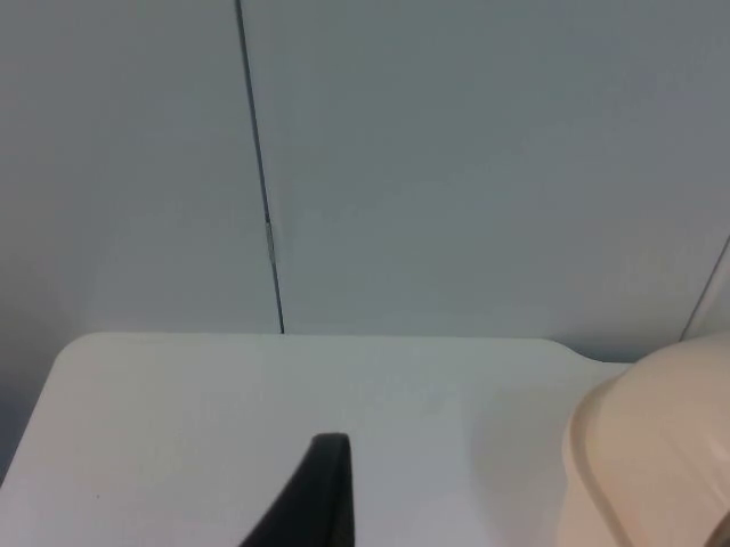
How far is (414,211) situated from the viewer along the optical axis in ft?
1.939

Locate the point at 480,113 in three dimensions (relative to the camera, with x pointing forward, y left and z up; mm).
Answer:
(522, -83, 128)

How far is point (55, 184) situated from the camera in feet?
1.875

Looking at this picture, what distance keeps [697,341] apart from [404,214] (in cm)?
25.7

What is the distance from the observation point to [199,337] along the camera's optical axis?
71.2 centimetres

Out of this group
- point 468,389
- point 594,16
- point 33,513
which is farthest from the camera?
point 468,389

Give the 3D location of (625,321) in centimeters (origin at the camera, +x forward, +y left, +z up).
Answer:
(69.0, -25.1, -3.6)

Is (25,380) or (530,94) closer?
(530,94)

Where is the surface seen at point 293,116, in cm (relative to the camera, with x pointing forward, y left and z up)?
(52.3, 5.6, 12.6)

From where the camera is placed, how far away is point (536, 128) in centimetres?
53.1

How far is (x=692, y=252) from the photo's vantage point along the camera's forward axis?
0.622m

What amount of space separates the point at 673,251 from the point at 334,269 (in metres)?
0.301

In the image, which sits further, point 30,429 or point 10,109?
point 30,429

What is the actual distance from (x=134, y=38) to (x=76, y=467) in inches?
14.05

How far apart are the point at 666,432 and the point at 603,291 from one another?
273 mm

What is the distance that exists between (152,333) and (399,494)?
304 millimetres

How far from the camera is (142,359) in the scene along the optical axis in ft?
2.262

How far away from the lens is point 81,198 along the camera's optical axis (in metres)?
0.583

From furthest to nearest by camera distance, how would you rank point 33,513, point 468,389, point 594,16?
point 468,389
point 33,513
point 594,16

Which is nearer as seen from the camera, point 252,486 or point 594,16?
point 594,16

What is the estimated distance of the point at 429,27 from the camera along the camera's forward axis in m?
0.473

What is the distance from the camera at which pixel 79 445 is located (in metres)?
0.617

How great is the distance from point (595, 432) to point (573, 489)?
46 millimetres
